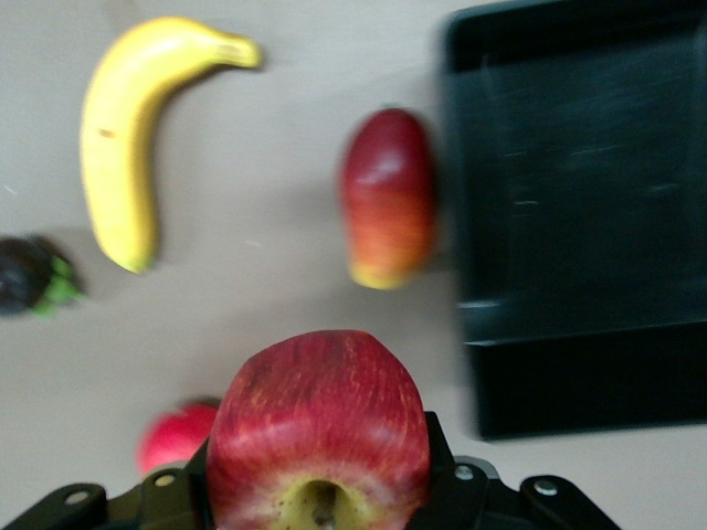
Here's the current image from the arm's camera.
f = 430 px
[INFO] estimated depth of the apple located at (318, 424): 11.0 centimeters.
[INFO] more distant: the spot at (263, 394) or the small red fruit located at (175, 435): The small red fruit located at (175, 435).
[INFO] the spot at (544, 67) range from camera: 28.1 centimeters.
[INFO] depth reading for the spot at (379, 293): 34.6 centimeters.
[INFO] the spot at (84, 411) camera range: 40.8 centimeters.
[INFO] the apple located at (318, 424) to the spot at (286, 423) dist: 0.8 centimeters.
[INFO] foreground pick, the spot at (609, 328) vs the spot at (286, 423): The spot at (286, 423).
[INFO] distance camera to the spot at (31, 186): 33.1 centimeters.
